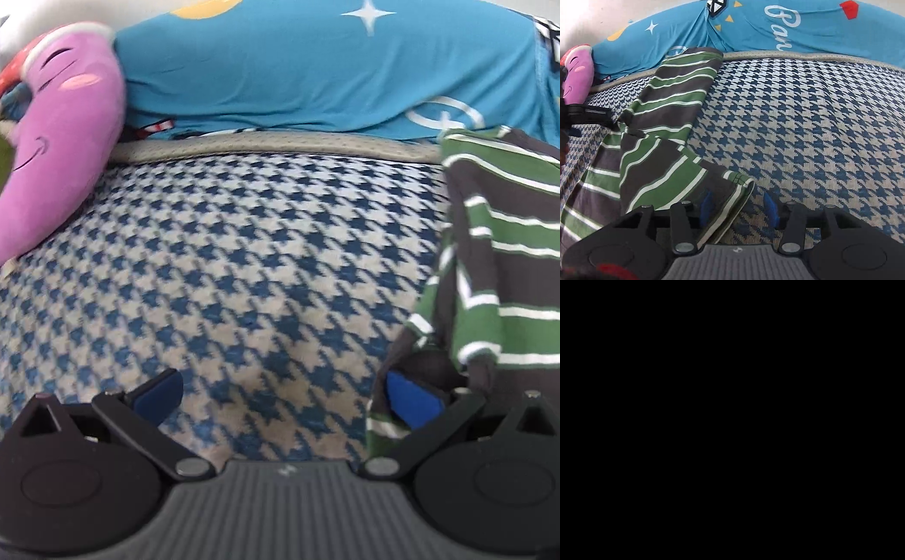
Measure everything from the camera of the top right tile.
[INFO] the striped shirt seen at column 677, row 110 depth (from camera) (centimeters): 26.7
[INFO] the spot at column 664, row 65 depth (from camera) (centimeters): 38.1
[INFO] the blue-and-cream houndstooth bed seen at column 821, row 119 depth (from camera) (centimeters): 21.7
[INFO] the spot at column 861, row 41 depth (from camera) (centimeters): 31.0
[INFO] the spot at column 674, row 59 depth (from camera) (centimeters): 39.0
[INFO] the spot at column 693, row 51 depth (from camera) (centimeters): 38.7
